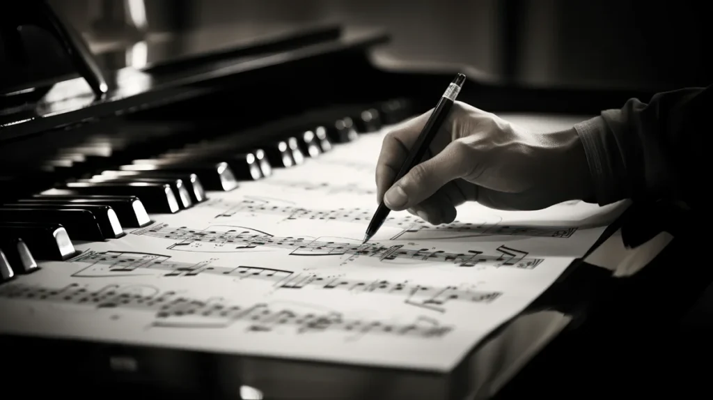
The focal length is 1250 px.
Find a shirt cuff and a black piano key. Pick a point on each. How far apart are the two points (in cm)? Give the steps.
Shirt cuff: at (601, 159), depth: about 82.7 cm
Black piano key: at (117, 203), depth: about 81.1 cm
Offset in the image plane: about 31.9 cm
Depth offset = 82.7 - 81.1 = 1.6 cm
Straight-line distance = sqrt(offset in the image plane^2 + depth offset^2) = sqrt(31.9^2 + 1.6^2) = 31.9 cm
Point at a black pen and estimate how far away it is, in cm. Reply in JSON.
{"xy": [419, 148], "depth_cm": 81.6}
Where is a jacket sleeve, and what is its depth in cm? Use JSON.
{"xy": [650, 148], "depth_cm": 82.5}
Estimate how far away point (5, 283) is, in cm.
70.3
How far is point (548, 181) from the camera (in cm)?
82.0
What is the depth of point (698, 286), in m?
0.688
